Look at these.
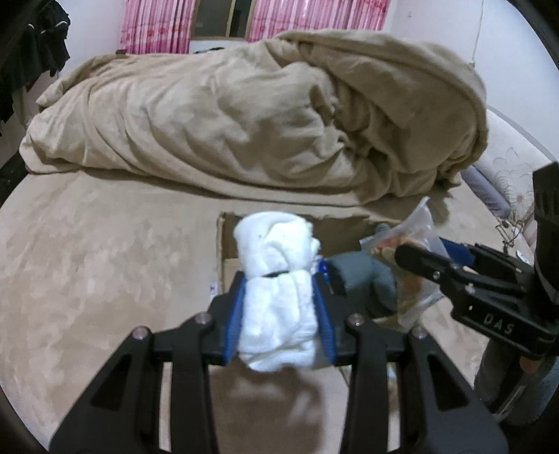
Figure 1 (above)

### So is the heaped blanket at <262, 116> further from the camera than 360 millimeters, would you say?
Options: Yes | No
No

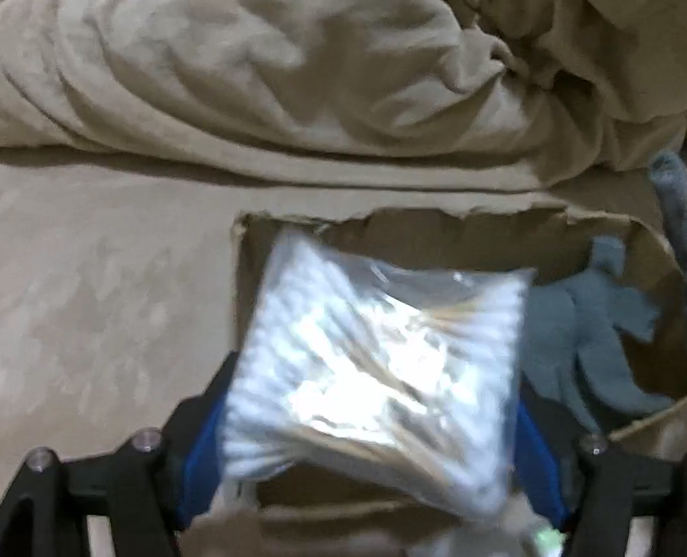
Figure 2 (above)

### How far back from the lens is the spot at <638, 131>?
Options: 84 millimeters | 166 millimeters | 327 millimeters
327 millimeters

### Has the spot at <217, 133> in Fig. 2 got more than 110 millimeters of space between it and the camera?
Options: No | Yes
Yes

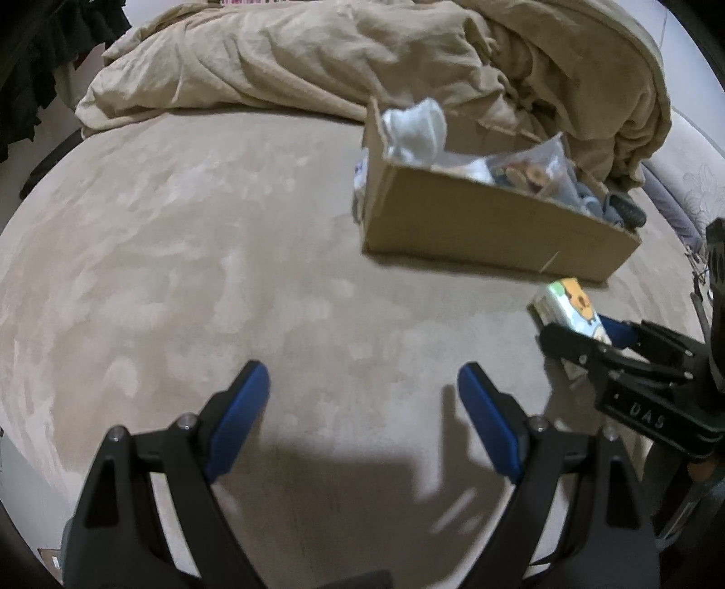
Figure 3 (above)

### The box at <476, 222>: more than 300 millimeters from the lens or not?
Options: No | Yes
No

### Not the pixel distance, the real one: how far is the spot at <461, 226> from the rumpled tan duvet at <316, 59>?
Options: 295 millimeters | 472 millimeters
295 millimeters

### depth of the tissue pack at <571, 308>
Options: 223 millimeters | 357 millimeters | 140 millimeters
140 millimeters

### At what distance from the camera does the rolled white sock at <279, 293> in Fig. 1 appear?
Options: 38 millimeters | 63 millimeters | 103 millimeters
103 millimeters

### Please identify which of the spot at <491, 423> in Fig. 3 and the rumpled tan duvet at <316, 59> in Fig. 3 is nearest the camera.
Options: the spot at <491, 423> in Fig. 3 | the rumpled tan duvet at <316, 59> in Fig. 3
the spot at <491, 423> in Fig. 3

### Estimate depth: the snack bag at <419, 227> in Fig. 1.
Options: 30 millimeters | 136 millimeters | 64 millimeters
136 millimeters

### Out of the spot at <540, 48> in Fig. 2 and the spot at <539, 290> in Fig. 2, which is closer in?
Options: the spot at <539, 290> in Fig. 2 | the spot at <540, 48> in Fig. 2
the spot at <539, 290> in Fig. 2

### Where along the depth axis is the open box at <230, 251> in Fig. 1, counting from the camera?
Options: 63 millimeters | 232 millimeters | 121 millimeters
232 millimeters

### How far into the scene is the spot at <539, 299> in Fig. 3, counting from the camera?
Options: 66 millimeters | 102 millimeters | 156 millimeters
156 millimeters

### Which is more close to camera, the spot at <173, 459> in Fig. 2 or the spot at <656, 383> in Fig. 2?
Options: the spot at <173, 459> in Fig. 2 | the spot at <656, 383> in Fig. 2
the spot at <173, 459> in Fig. 2

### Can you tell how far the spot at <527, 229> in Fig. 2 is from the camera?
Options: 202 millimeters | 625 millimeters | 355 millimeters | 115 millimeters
202 millimeters

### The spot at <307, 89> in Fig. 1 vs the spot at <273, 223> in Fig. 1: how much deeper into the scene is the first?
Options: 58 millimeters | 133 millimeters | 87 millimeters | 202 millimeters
133 millimeters

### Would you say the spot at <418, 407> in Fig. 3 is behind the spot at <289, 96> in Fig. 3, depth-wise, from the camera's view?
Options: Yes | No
No

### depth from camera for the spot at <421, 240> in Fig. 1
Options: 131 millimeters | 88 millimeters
131 millimeters

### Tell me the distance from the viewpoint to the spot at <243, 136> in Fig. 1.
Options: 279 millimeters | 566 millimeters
279 millimeters

